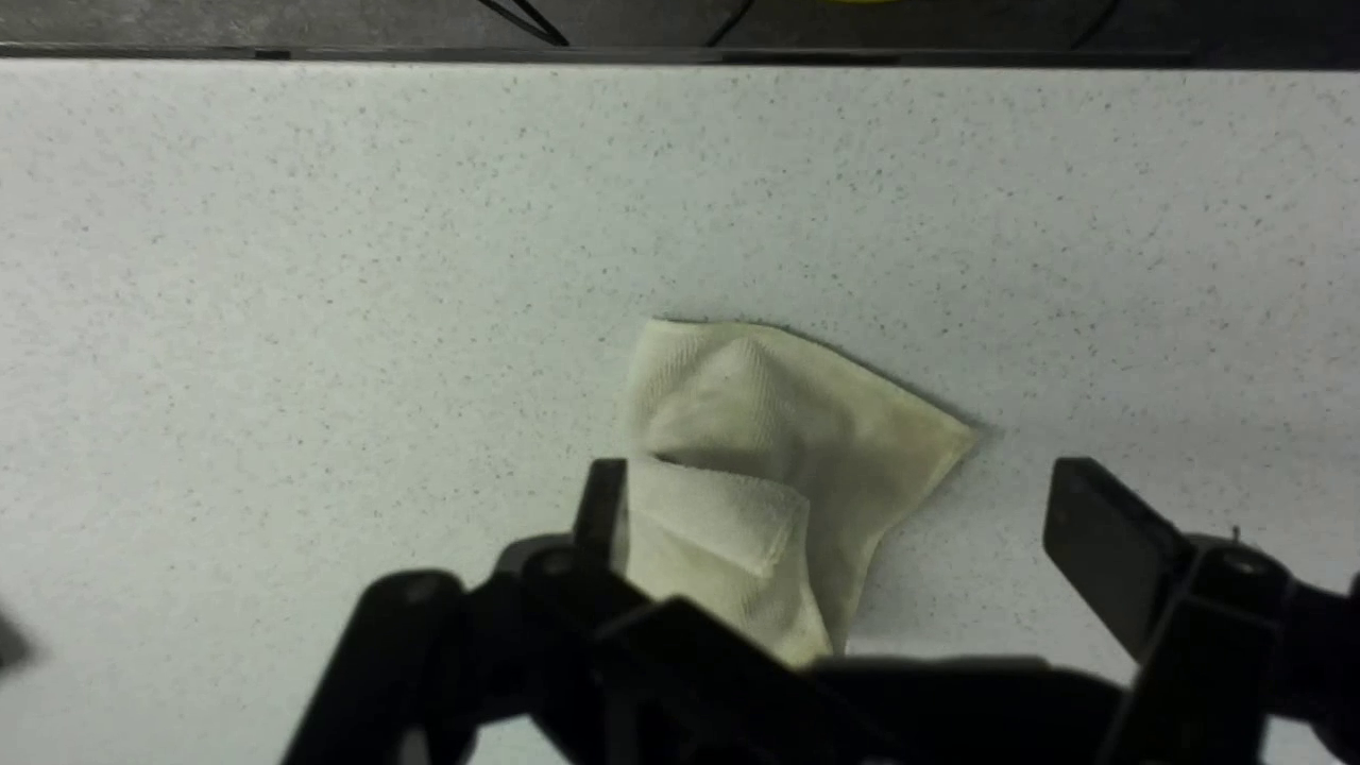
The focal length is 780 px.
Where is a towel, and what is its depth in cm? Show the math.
Location: (791, 453)
Opposite edges: (621, 414), (878, 541)
Size in pixels = sqrt((878 - 621)**2 + (541 - 414)**2) = 287 px
Real size ~ 12.8 cm
Distance = focal length * real size / size in pixels = 780 * 12.8 / 287 = 34.8 cm
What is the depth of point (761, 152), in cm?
29.2
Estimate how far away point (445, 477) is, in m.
0.371
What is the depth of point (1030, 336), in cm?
31.4
